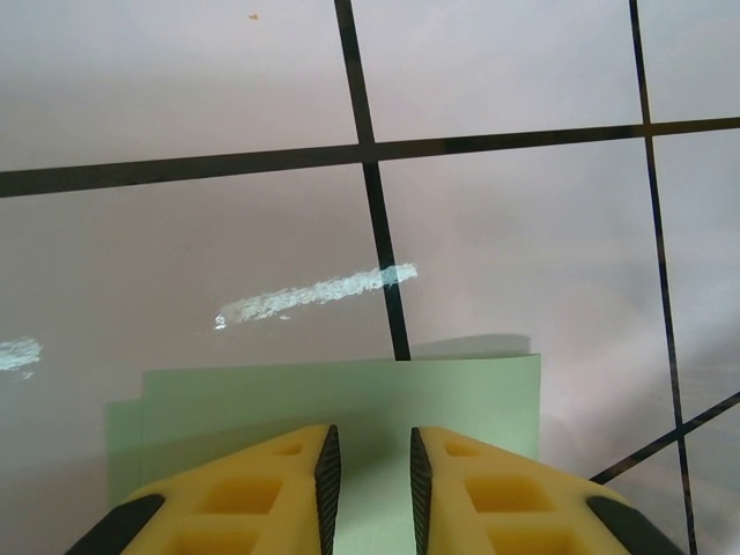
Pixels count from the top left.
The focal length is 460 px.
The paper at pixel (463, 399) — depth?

11.0 centimeters

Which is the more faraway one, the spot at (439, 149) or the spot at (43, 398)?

The spot at (439, 149)

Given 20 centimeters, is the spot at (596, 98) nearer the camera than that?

Yes

